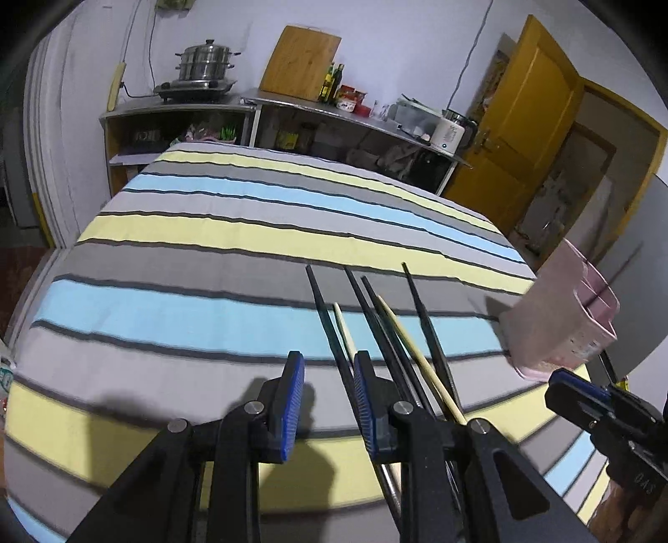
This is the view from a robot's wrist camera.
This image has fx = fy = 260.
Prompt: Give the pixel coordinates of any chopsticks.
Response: (376, 330)

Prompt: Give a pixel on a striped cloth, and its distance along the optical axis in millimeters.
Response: (209, 309), 176 millimetres

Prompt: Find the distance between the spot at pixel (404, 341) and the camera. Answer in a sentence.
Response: The distance from the camera to the spot at pixel (404, 341) is 212 millimetres.

